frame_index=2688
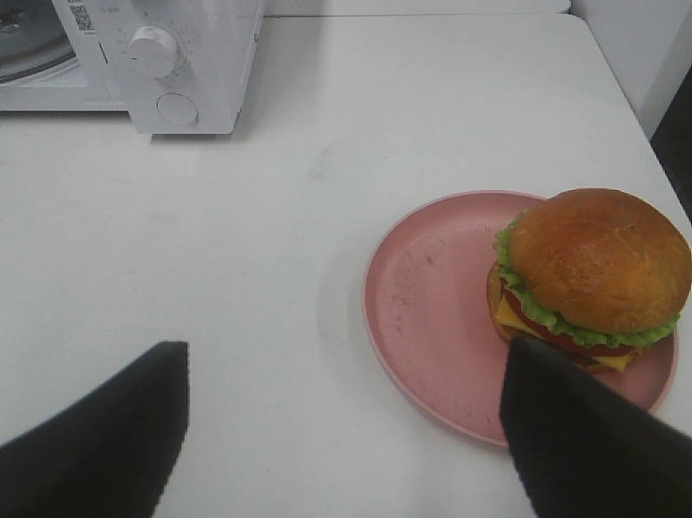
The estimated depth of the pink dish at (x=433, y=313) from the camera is 399 millimeters.
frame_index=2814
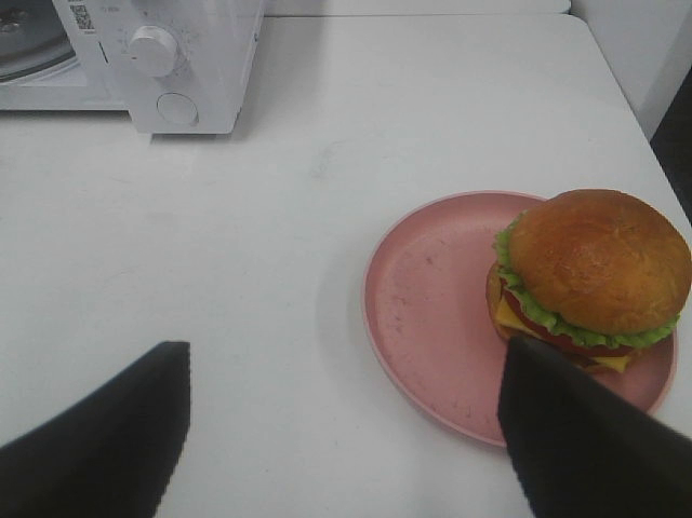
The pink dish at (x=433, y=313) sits 399 millimeters from the camera.
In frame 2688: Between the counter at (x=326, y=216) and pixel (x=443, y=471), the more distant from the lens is the counter at (x=326, y=216).
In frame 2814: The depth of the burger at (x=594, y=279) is 298 millimeters.
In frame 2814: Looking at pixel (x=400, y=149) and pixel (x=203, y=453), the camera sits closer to pixel (x=203, y=453).
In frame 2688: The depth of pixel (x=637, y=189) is 483 millimeters.
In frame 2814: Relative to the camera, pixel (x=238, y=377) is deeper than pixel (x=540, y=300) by 50 millimeters.
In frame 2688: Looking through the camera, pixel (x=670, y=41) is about 505 millimeters away.
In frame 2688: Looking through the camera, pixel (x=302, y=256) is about 443 millimeters away.
